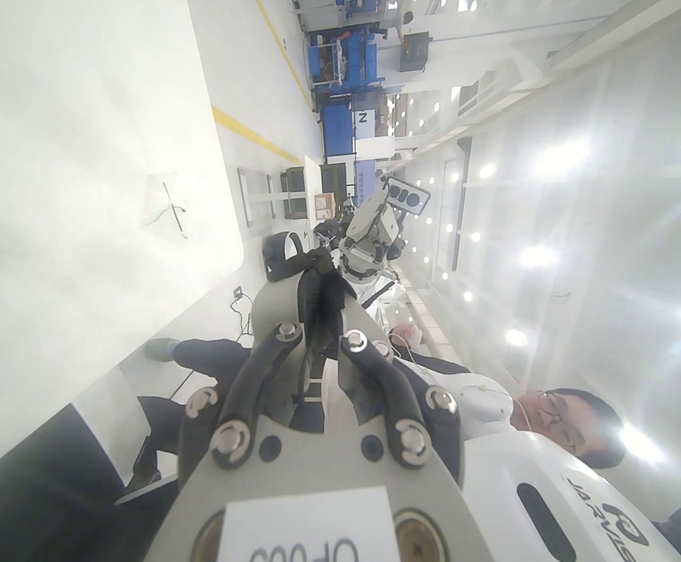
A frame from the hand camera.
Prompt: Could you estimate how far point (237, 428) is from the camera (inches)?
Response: 2.4 inches

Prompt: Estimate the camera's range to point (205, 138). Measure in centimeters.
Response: 52.1 centimeters

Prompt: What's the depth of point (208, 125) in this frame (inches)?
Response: 21.1 inches

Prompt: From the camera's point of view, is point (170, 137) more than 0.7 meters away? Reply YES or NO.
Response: NO

